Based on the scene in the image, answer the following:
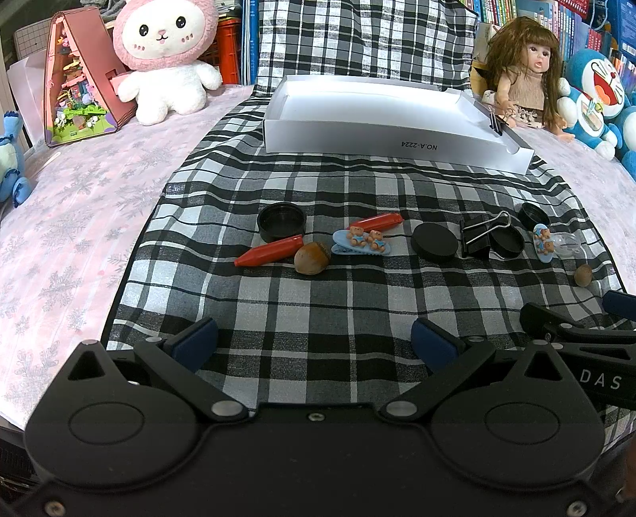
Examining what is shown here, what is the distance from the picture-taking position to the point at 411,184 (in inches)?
9.26

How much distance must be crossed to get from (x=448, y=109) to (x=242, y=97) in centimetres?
34.1

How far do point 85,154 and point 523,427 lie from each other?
0.51 meters

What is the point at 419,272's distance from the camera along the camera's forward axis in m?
0.18

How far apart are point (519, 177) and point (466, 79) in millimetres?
289

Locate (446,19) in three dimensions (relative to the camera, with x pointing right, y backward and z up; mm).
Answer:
(240, -375, 438)

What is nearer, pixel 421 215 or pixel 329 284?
pixel 329 284

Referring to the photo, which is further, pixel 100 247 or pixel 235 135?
pixel 235 135

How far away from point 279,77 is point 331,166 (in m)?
0.28

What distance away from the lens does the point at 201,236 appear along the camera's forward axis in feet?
0.66

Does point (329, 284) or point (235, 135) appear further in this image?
point (235, 135)

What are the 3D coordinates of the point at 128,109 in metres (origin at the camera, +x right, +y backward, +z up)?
(-0.331, -0.392, 0.257)

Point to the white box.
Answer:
[382,118]

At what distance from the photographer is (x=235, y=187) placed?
24.1 centimetres

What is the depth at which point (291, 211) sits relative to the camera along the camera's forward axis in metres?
0.21

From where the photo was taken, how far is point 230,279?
17.6cm

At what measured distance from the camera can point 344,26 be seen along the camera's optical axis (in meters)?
0.38

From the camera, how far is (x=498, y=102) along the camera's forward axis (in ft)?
1.33
